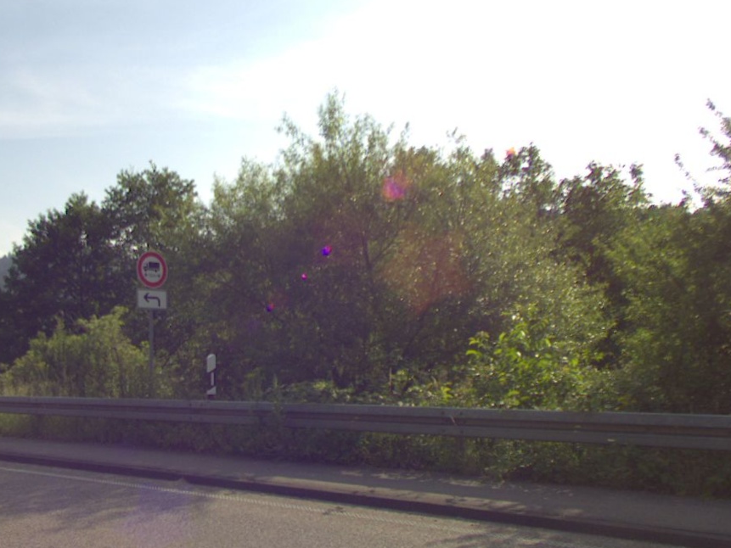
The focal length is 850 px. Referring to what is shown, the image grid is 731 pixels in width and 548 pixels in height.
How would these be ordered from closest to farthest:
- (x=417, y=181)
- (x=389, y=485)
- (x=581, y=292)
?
(x=389, y=485) → (x=417, y=181) → (x=581, y=292)

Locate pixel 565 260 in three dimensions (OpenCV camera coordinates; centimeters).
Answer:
(391, -23, 1837)

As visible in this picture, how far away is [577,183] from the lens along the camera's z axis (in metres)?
35.2

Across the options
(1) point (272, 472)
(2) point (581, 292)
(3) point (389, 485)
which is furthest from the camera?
(2) point (581, 292)

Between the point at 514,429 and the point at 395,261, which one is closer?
the point at 514,429

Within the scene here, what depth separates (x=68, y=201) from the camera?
137 ft

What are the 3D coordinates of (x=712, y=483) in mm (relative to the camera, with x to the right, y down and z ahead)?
(3099, 1876, 8351)

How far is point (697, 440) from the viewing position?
27.0ft

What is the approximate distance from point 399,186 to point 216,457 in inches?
259

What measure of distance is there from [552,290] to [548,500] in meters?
8.66

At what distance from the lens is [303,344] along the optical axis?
15.9m

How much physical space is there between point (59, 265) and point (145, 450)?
28993 mm

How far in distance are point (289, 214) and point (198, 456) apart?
15.6 ft

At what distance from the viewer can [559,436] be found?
8.95 metres

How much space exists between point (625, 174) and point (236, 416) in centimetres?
2781

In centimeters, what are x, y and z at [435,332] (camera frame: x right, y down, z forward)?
(112, 96, 1460)

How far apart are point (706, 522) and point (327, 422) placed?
4.70 metres

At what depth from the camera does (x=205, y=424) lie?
1165 cm

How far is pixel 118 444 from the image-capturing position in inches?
494

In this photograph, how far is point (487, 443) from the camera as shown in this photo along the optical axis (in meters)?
9.94

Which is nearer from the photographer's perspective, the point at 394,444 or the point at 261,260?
the point at 394,444

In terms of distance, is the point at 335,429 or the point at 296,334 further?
the point at 296,334

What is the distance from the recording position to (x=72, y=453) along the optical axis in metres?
12.0
